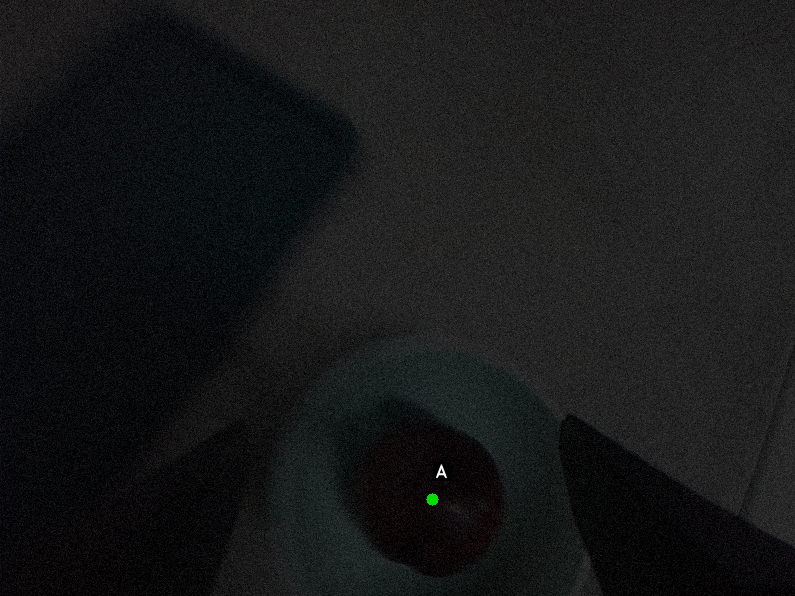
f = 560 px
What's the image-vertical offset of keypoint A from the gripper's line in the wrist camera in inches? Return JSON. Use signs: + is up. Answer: {"up_in": -2.7}
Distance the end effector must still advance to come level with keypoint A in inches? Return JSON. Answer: {"value_in": 2.4}
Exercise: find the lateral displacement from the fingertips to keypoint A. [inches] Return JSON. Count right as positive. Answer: {"right_in": 0.3}
